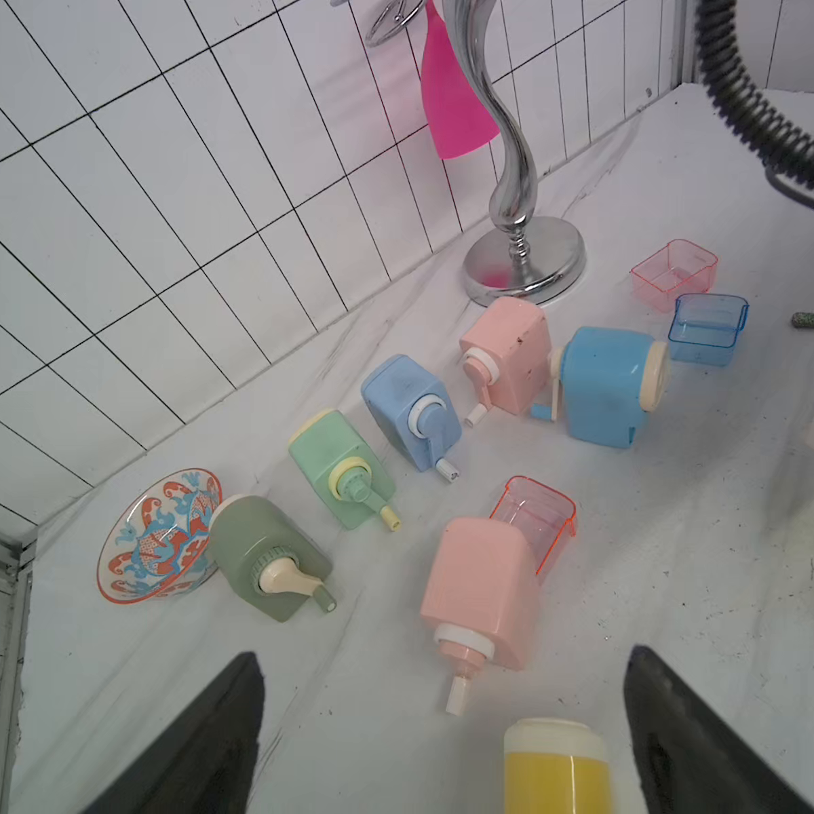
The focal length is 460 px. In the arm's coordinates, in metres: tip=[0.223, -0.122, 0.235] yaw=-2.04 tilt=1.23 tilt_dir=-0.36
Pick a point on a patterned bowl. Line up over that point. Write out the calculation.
Patterned bowl: pixel (155, 561)
Going straight down, the gripper lands at: (522, 767)
Gap right in the picture ~ -0.326 m
Gap up in the picture ~ 0.164 m
Picture right, in the arm's axes = (cos(yaw), sin(yaw)) = (cos(-2.04), sin(-2.04)) = (-0.452, -0.892)
Picture up, in the arm's axes = (-sin(yaw), cos(yaw)) = (0.892, -0.452)
Move = gap right * picture right + gap up * picture up = -0.326 * (-0.452, -0.892) + 0.164 * (0.892, -0.452) = (0.294, 0.217) m
Goal = tip + move = (0.223, -0.122) + (0.294, 0.217) = (0.517, 0.095) m
Length of the move = sqrt(0.294**2 + 0.217**2) = 0.365 m
Lined up to begin with (within 0.02 m)? 0.365 >= 0.02, so no
